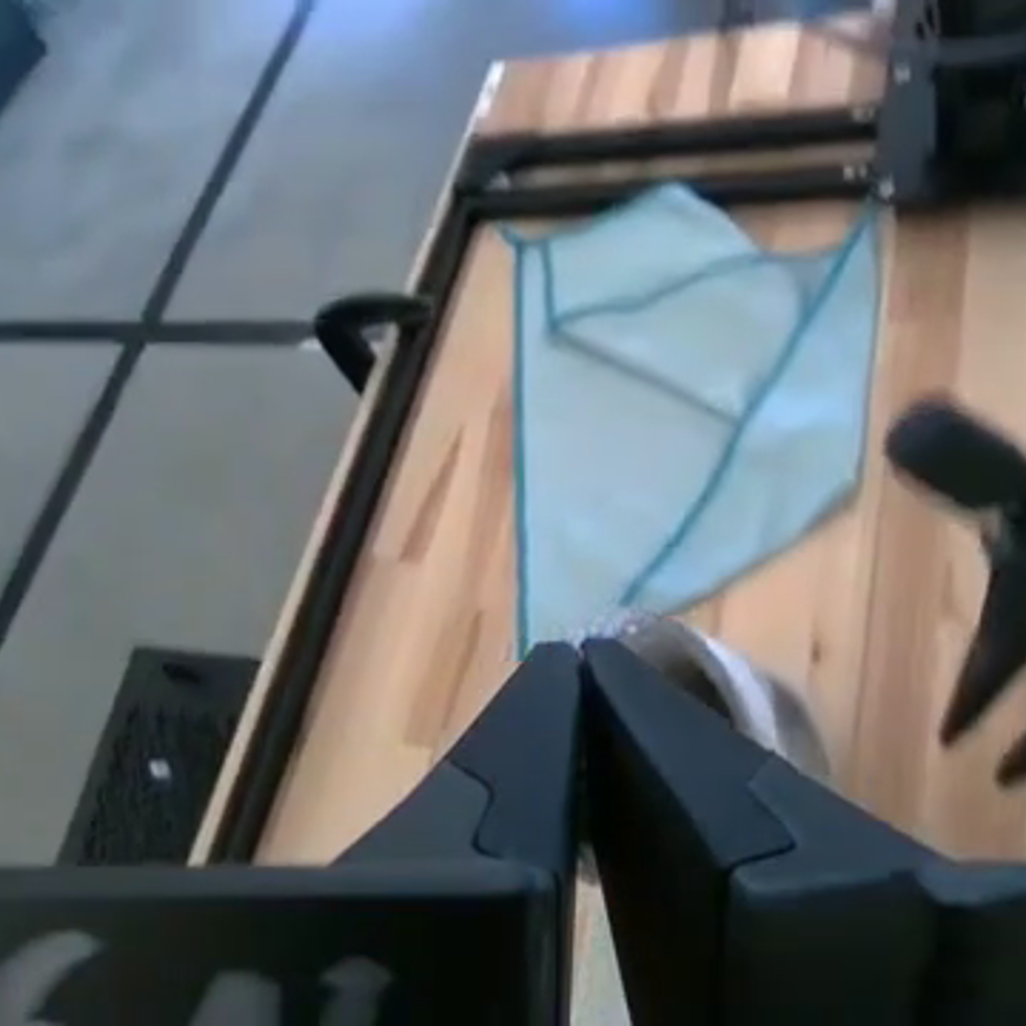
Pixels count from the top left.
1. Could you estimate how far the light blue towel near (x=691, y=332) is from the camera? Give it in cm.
roughly 61.7 centimeters
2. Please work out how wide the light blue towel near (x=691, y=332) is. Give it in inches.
roughly 8.7 inches
